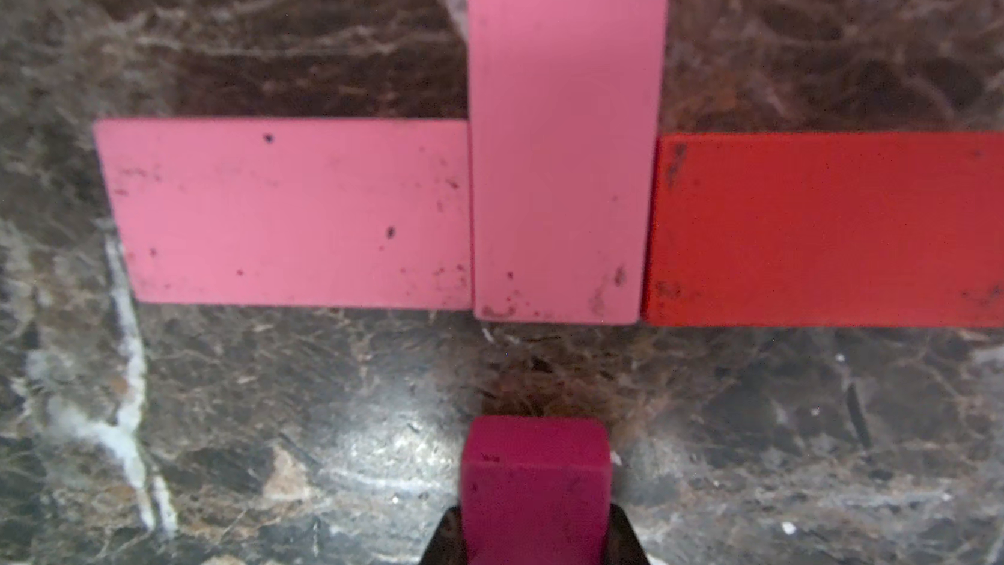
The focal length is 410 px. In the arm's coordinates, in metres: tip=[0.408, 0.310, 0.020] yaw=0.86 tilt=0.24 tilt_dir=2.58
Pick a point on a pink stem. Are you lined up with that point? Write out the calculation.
Pink stem: at (565, 129)
Where the gripper would land: (530, 524)
Offset right in the picture ≈ 0.006 m
Offset up in the picture ≈ 0.079 m
Picture right, in the arm's axes = (cos(yaw), sin(yaw)) = (cos(0.86), sin(0.86)) = (0.652, 0.758)
Picture up, in the arm's axes = (-sin(yaw), cos(yaw)) = (-0.758, 0.652)
Move = offset right × picture right + offset up × picture up = 0.006 × (0.652, 0.758) + 0.079 × (-0.758, 0.652) = (-0.056, 0.056) m
New position = tip + move = (0.408, 0.310) + (-0.056, 0.056) = (0.352, 0.366) m
Distance to move = √((-0.056)² + 0.056²) = 0.079 m
Lined up (within 0.02 m)? 0.079 ≥ 0.02, so no
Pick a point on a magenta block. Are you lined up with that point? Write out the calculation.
Magenta block: at (533, 472)
Where the gripper would land: (530, 524)
Offset right in the picture ≈ 0.002 m
Offset up in the picture ≈ 0.023 m
Picture right, in the arm's axes = (cos(yaw), sin(yaw)) = (cos(0.86), sin(0.86)) = (0.652, 0.758)
Picture up, in the arm's axes = (-sin(yaw), cos(yaw)) = (-0.758, 0.652)
Move = offset right × picture right + offset up × picture up = 0.002 × (0.652, 0.758) + 0.023 × (-0.758, 0.652) = (-0.016, 0.017) m
New position = tip + move = (0.408, 0.310) + (-0.016, 0.017) = (0.392, 0.327) m
Distance to move = √((-0.016)² + 0.017²) = 0.023 m
Lined up (within 0.02 m)? 0.023 ≥ 0.02, so no
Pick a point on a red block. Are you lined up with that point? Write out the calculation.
Red block: at (849, 228)
Where the gripper would land: (530, 524)
Offset right in the picture ≈ 0.052 m
Offset up in the picture ≈ 0.066 m
Picture right, in the arm's axes = (cos(yaw), sin(yaw)) = (cos(0.86), sin(0.86)) = (0.652, 0.758)
Picture up, in the arm's axes = (-sin(yaw), cos(yaw)) = (-0.758, 0.652)
Move = offset right × picture right + offset up × picture up = 0.052 × (0.652, 0.758) + 0.066 × (-0.758, 0.652) = (-0.016, 0.082) m
New position = tip + move = (0.408, 0.310) + (-0.016, 0.082) = (0.392, 0.392) m
Distance to move = √((-0.016)² + 0.082²) = 0.084 m
Lined up (within 0.02 m)? 0.084 ≥ 0.02, so no
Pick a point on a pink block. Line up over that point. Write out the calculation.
Pink block: at (287, 210)
Where the gripper would land: (530, 524)
Offset right in the picture ≈ -0.040 m
Offset up in the picture ≈ 0.067 m
Picture right, in the arm's axes = (cos(yaw), sin(yaw)) = (cos(0.86), sin(0.86)) = (0.652, 0.758)
Picture up, in the arm's axes = (-sin(yaw), cos(yaw)) = (-0.758, 0.652)
Move = offset right × picture right + offset up × picture up = -0.040 × (0.652, 0.758) + 0.067 × (-0.758, 0.652) = (-0.077, 0.013) m
New position = tip + move = (0.408, 0.310) + (-0.077, 0.013) = (0.331, 0.323) m
Distance to move = √((-0.077)² + 0.013²) = 0.078 m
Lined up before the move (within 0.02 m)? 0.078 ≥ 0.02, so no
